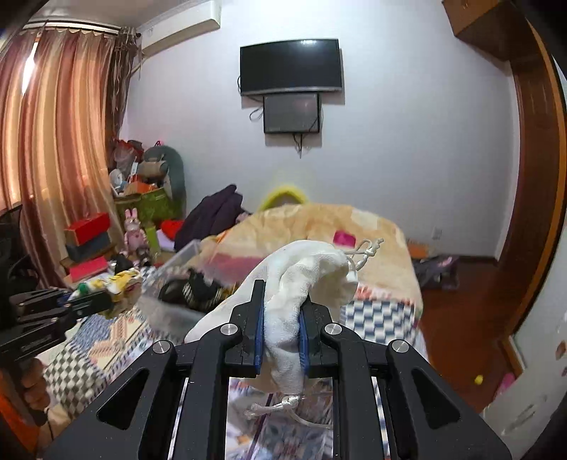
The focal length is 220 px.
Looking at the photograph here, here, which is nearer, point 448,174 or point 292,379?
point 292,379

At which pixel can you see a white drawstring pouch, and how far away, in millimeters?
(308, 272), 111 millimeters

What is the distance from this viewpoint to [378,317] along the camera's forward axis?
11.20 inches

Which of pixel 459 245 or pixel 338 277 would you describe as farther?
pixel 459 245

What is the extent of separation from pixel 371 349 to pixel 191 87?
6.703 ft

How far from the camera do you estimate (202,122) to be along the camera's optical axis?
61.67 inches

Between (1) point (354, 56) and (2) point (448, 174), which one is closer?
(1) point (354, 56)

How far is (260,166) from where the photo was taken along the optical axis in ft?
5.316

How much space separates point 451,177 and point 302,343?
6.147 feet

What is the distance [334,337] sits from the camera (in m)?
0.073

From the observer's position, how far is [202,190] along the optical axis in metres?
1.806

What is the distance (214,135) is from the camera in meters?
1.594

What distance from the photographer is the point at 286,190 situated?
1623 mm

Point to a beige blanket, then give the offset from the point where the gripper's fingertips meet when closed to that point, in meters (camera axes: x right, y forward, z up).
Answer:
(319,226), offset (0.160, 0.696, 0.066)

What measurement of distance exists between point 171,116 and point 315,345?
82.81 inches

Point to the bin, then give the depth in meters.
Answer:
[177,304], 0.230 meters

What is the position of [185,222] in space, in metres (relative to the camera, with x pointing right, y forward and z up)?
(-0.438, 0.989, 0.059)

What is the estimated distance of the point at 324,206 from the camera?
2.909 feet

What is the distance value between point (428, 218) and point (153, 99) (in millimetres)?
2659

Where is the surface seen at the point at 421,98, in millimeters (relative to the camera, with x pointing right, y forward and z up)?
(1056, 1109, 995)
